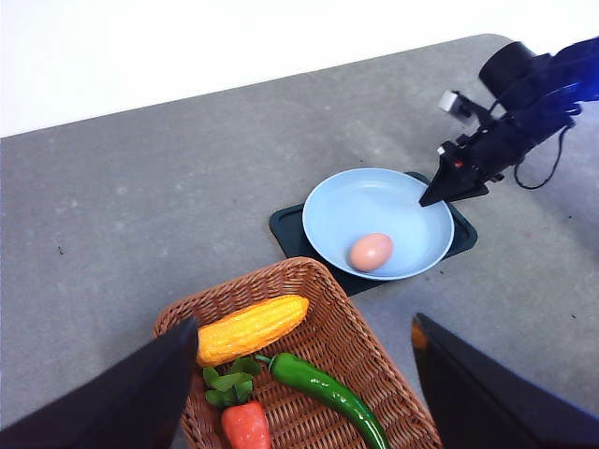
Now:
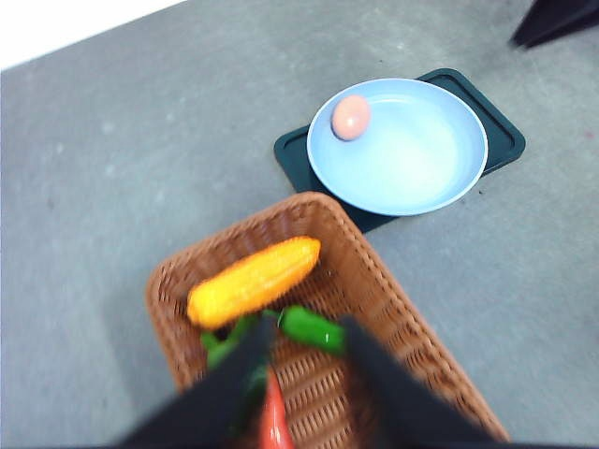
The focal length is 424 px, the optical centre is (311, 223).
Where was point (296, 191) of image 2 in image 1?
[288, 257]
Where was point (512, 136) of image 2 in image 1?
[467, 229]
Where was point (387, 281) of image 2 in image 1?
[366, 334]
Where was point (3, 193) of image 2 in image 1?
[15, 237]
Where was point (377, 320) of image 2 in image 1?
[356, 370]
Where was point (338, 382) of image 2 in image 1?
[318, 425]
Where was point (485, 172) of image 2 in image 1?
[446, 255]
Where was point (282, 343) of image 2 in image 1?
[270, 387]
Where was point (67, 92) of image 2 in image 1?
[86, 157]
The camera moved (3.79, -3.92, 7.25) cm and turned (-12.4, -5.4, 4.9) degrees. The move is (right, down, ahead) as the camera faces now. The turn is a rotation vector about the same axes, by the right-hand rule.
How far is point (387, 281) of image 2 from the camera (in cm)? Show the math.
In image 1: (366, 334)
Lens distortion: small
Corrected for the turn = (366, 334) rotated by (12.4, 5.4, -4.9) degrees = (410, 234)
Disparity in y = 234 - 281 = -47 px
Pixels from centre = 234 - 223 = 11 px
Depth = (focal length * move down - pixels from centre * move ahead) / disparity = (424 * (-3.92) - 11 * 7.25) / (-47) = (-1662.08 - 79.75) / (-47) = -1741.83 / (-47) = 37.1 cm
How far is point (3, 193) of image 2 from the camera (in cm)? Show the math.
In image 1: (15, 237)
Lens distortion: small
Corrected for the turn = (15, 237) rotated by (12.4, 5.4, -4.9) degrees = (67, 169)
Disparity in x = 67 - 3 = 64 px
Pixels from centre = 67 - 311 = -244 px
Depth = (focal length * move right - pixels from centre * move ahead) / disparity = (424 * 3.79 - (-244) * 7.25) / 64 = (1606.96 - (-1769)) / 64 = 3375.96 / 64 = 52.7 cm
